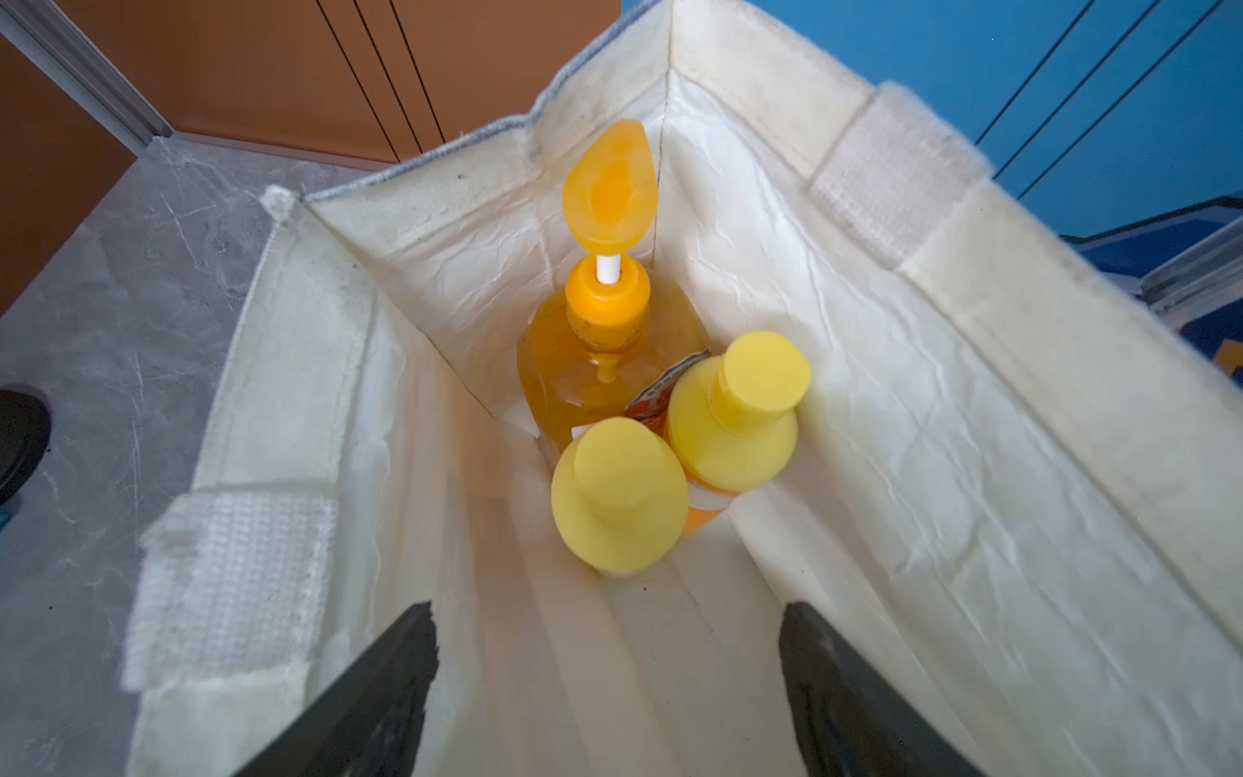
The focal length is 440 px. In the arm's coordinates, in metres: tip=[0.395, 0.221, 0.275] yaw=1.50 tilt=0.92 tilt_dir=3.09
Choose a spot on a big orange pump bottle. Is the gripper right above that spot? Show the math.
Big orange pump bottle: at (591, 376)
Where the gripper would land: (618, 615)
Offset right in the image ≈ -0.011 m
Offset up in the image ≈ 0.092 m
Image right, in the arm's axes = (cos(yaw), sin(yaw)) = (cos(1.50), sin(1.50)) = (0.071, 0.997)
Image up, in the arm's axes = (-sin(yaw), cos(yaw)) = (-0.997, 0.071)
Move = offset right × image right + offset up × image up = -0.011 × (0.071, 0.997) + 0.092 × (-0.997, 0.071) = (-0.093, -0.004) m
Goal = tip + move = (0.395, 0.221) + (-0.093, -0.004) = (0.302, 0.217) m
Length of the move = √((-0.093)² + (-0.004)²) = 0.093 m
Lined up (within 0.02 m)? 0.093 ≥ 0.02, so no
